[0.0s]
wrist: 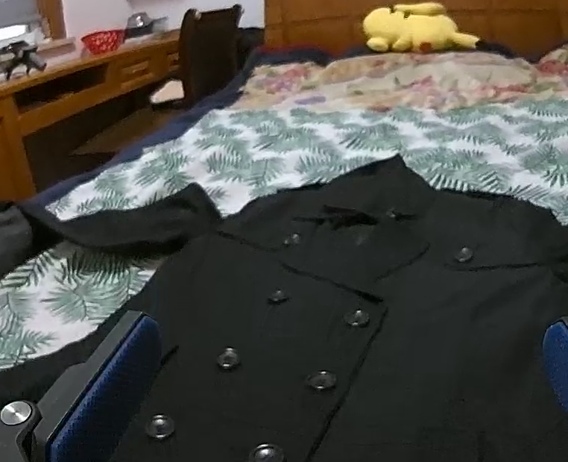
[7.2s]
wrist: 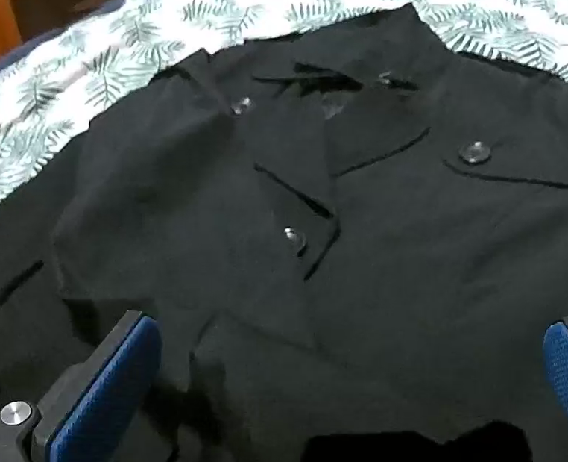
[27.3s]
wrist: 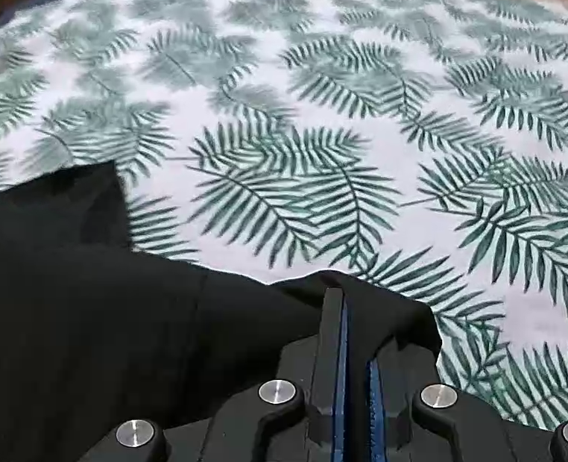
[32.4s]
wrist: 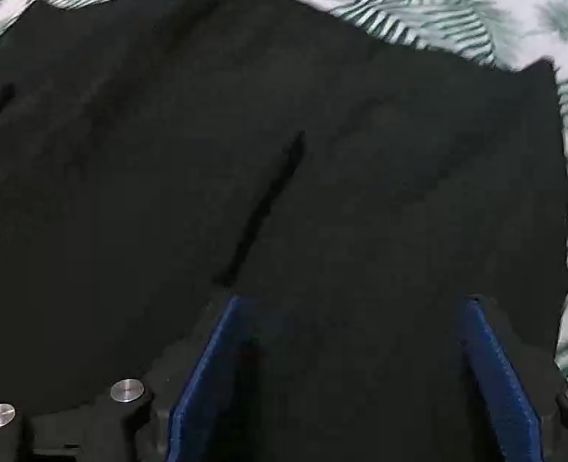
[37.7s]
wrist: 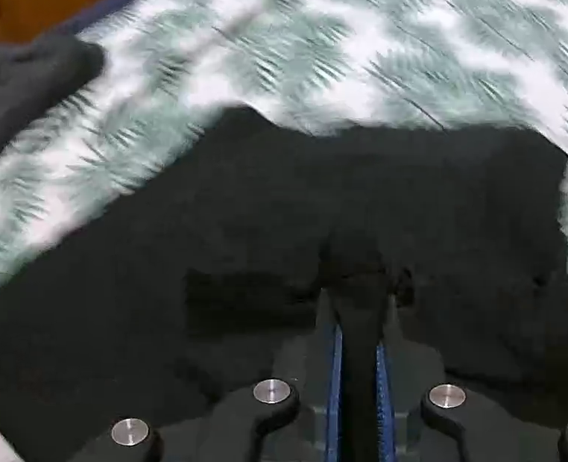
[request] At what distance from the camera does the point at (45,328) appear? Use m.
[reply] 0.229 m
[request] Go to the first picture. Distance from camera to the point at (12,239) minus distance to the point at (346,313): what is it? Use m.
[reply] 0.167 m
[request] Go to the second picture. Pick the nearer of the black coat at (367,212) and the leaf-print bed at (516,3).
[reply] the black coat
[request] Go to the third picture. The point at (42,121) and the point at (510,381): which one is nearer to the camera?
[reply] the point at (510,381)
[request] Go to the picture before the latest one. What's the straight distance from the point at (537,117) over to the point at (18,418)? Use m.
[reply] 0.282 m
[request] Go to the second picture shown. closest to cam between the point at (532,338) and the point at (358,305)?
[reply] the point at (532,338)
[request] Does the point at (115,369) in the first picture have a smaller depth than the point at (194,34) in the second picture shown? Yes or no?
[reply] yes
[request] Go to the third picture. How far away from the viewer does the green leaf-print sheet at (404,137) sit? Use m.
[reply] 0.415 m
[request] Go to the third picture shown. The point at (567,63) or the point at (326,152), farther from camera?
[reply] the point at (567,63)
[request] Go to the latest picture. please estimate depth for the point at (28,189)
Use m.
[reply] 0.385 m
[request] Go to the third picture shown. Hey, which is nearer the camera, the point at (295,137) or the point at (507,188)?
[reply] the point at (507,188)
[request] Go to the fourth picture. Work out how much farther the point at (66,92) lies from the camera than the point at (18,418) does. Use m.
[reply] 0.196 m
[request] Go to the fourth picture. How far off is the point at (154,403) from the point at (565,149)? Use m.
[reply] 0.249 m
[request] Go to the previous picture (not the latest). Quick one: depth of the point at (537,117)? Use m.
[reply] 0.239 m
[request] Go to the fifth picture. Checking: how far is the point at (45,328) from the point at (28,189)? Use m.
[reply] 0.209 m
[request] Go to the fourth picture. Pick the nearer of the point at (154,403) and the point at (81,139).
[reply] the point at (154,403)
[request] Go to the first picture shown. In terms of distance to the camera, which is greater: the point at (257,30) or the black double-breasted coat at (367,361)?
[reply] the point at (257,30)
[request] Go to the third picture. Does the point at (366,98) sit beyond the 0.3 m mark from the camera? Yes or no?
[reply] yes
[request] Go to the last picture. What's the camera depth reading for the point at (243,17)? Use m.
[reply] 0.533 m
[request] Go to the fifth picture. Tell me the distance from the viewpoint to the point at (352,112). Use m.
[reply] 0.399 m
